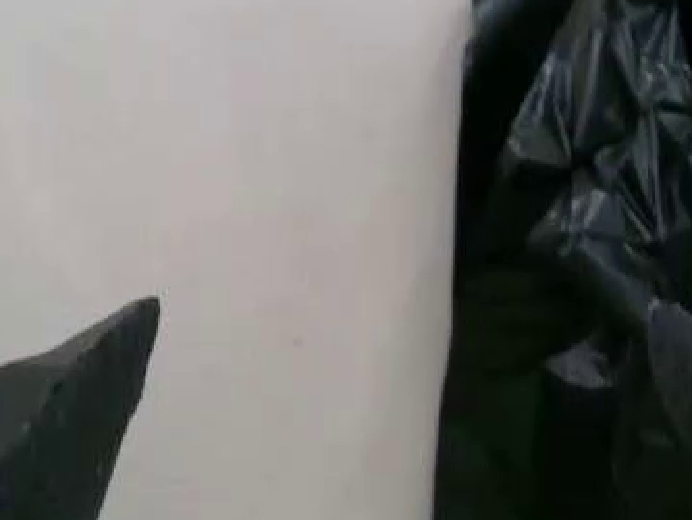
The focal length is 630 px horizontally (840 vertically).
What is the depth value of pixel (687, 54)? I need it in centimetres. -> Approx. 47 centimetres
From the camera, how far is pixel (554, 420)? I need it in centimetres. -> Approx. 50 centimetres
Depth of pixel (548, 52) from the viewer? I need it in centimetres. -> Approx. 47 centimetres
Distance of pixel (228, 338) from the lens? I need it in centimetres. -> Approx. 52 centimetres
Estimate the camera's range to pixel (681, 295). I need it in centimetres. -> Approx. 46 centimetres
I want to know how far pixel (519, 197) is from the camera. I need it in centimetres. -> Approx. 48 centimetres
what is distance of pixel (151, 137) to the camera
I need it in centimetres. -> Approx. 50 centimetres
